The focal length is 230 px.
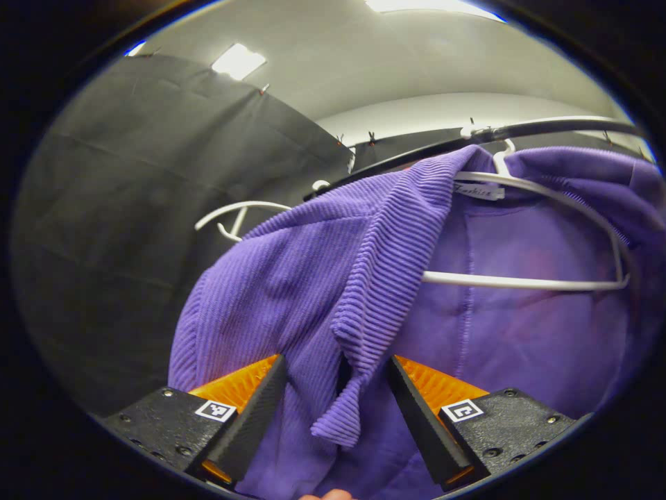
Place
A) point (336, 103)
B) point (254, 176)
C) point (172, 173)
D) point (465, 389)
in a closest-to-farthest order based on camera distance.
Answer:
point (465, 389) < point (172, 173) < point (254, 176) < point (336, 103)

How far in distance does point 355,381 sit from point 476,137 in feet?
0.861

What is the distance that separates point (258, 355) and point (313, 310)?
51mm

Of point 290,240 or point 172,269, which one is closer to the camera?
point 290,240

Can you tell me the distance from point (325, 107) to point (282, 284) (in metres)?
2.745

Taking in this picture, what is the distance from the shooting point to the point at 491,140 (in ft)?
0.530

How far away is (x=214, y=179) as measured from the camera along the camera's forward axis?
635mm

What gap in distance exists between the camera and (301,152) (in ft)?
2.911

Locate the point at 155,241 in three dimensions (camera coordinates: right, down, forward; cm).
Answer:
(-52.7, -3.1, 50.1)

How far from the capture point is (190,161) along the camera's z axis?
568mm

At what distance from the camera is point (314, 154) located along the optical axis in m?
0.938

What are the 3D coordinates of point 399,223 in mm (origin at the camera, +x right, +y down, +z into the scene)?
(38, -18, 124)

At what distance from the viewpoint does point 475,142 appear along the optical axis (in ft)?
0.568

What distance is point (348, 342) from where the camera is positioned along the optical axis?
93 mm

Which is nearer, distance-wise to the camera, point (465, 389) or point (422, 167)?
point (465, 389)

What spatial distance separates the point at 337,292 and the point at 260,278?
0.049m

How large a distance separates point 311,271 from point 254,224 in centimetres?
66.6

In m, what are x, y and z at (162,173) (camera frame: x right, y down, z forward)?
(-0.535, -0.273, 0.502)

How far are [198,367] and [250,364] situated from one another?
0.035 meters

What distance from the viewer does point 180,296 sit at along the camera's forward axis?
0.551 meters

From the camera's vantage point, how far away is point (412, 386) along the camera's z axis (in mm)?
86

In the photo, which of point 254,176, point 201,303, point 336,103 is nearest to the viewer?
point 201,303

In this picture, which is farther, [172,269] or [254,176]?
[254,176]
